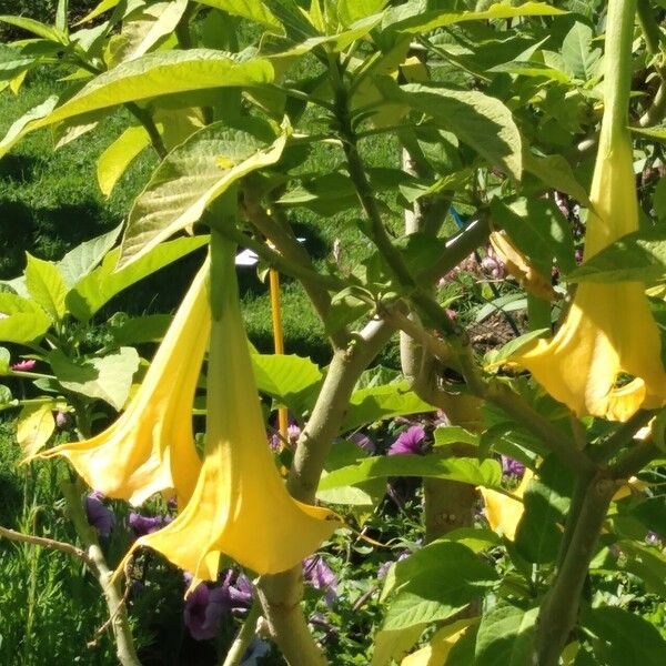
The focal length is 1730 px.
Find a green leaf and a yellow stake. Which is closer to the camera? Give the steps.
Green leaf: pixel (416, 470), depth ≈ 157.0 cm
Yellow stake: pixel (278, 344), depth ≈ 190.4 cm
Compare the depths: 157.0 < 190.4
Closer to the camera: green leaf
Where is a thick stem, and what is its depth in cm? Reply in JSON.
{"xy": [304, 491], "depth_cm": 158.0}
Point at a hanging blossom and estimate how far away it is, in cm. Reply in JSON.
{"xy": [236, 465], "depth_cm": 121.1}
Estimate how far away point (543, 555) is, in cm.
156.5
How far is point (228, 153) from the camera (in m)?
1.133
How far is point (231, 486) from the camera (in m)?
1.203
